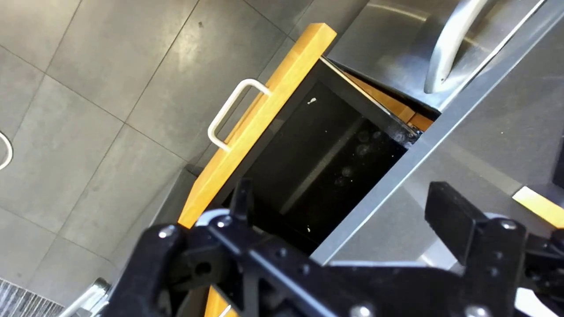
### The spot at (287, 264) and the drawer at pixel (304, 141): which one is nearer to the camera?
The spot at (287, 264)

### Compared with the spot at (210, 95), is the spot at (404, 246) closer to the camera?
Yes

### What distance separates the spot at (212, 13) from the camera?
107.0 cm

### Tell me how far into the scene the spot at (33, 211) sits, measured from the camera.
126.2 cm

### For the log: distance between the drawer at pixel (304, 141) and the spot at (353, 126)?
7.3 cm

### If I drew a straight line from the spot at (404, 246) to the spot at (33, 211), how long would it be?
142.2 cm

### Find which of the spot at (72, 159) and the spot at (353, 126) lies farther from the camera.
The spot at (72, 159)

